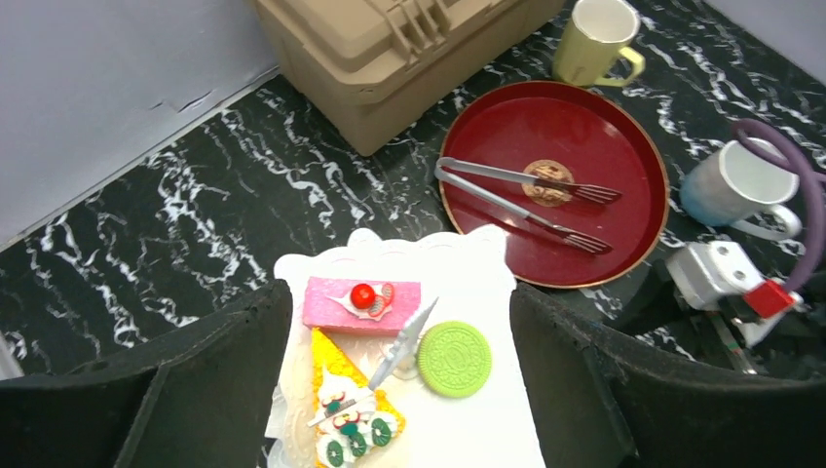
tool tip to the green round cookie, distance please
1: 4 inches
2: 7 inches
1
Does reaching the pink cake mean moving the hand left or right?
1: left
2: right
1
